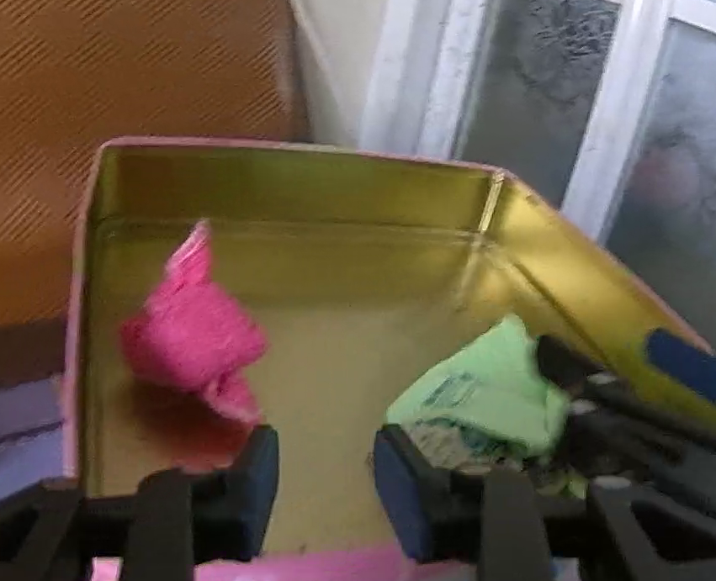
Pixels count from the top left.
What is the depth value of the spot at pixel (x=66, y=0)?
0.364 m
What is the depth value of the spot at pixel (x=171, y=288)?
0.283 m
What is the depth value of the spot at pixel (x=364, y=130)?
0.662 m
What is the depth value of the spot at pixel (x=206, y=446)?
0.269 m
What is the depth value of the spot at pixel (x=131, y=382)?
0.289 m
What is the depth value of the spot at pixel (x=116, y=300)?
0.341 m
